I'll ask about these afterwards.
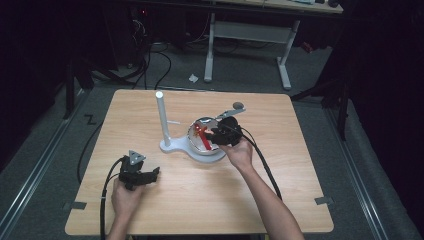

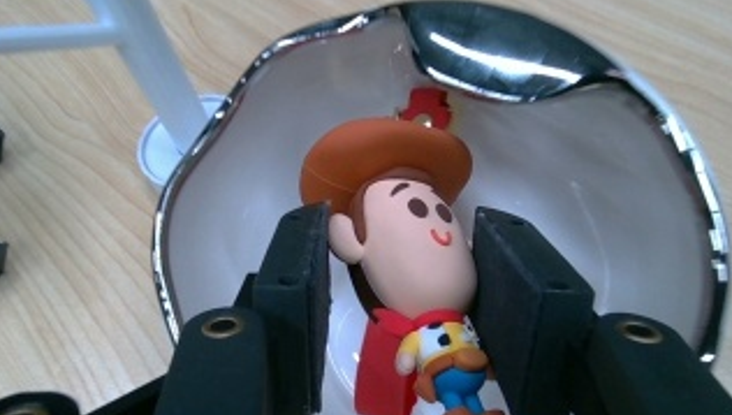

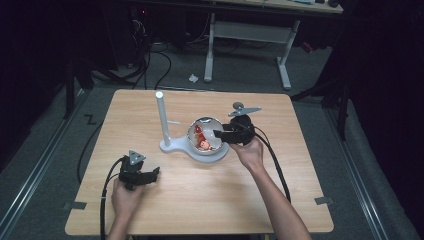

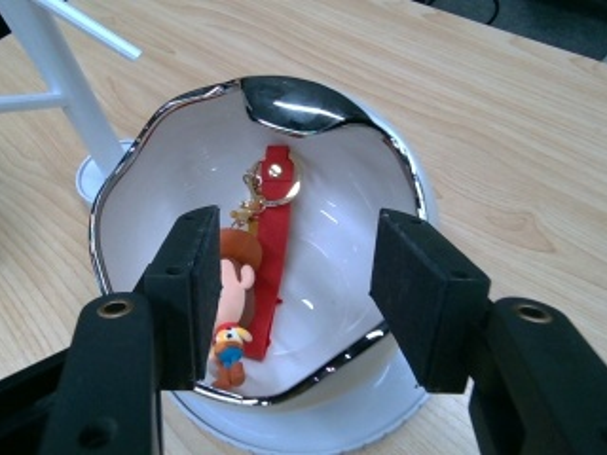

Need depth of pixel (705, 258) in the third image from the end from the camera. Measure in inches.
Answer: ~3.7 in.
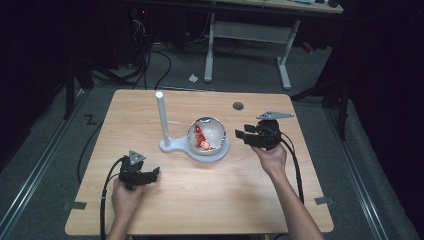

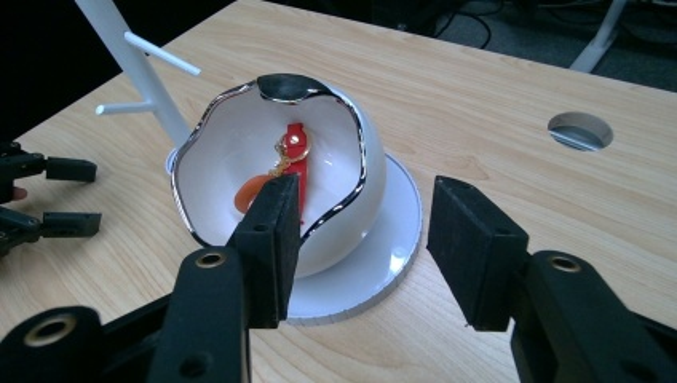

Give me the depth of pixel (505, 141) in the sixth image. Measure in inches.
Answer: ~12.1 in.
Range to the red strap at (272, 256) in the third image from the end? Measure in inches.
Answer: ~8.1 in.
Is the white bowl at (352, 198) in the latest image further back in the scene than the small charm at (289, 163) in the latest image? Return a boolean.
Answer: False
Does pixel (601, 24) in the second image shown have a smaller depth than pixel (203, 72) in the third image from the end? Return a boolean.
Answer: True
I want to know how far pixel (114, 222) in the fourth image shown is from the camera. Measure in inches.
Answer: ~6.6 in.
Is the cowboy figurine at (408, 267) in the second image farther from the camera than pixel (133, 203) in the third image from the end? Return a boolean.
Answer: False
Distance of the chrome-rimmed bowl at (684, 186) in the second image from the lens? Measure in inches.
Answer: ~4.0 in.
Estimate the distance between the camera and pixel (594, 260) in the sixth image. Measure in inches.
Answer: ~9.2 in.
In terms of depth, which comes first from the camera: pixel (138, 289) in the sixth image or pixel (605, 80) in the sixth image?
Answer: Pixel (138, 289) in the sixth image.
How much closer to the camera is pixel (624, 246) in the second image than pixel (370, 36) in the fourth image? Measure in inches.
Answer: 8.9 in.
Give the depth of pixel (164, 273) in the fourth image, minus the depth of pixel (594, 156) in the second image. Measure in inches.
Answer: -2.2 in.
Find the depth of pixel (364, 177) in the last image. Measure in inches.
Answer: ~7.3 in.
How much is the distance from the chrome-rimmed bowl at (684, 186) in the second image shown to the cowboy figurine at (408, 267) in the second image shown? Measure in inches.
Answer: ~2.3 in.
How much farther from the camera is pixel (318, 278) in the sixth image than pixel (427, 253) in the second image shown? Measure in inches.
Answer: 6.0 in.
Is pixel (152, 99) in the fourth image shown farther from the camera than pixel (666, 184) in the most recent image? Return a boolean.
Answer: True
